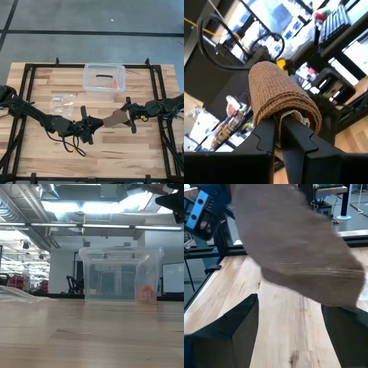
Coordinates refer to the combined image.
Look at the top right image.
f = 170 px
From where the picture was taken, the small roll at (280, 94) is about 103 millimeters away.
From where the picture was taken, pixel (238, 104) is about 3482 millimeters away.
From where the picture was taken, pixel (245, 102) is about 2523 millimeters away.
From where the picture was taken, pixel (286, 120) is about 93 millimeters away.
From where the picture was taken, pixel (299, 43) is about 949 millimeters away.
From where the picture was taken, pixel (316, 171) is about 50 millimeters away.
